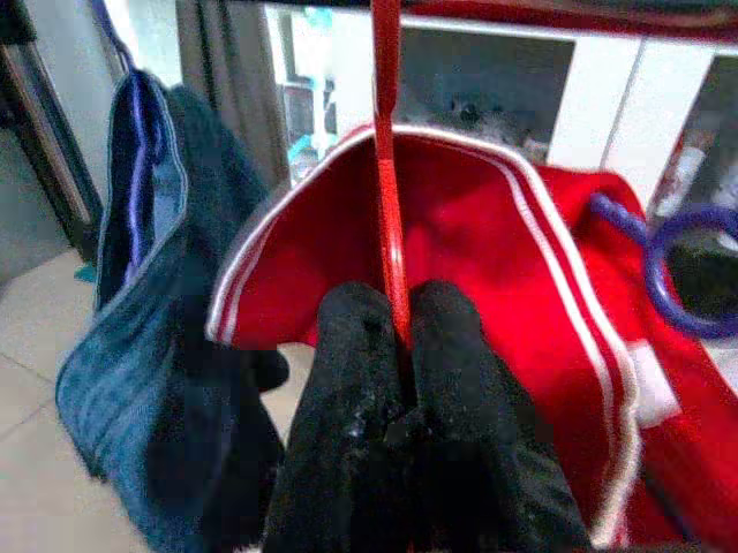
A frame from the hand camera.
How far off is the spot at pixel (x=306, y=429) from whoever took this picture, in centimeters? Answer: About 6.1 cm from the camera.
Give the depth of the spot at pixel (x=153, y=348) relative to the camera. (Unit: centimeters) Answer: Somewhere near 18.1 cm.
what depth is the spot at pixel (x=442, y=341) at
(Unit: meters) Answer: Around 0.072 m.
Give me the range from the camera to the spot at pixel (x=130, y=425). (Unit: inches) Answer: The camera is 6.7 in from the spot at pixel (x=130, y=425).
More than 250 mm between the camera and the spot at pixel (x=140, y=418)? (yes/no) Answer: no
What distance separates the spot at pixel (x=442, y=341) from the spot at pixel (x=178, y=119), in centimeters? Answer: 20.6 cm or so.
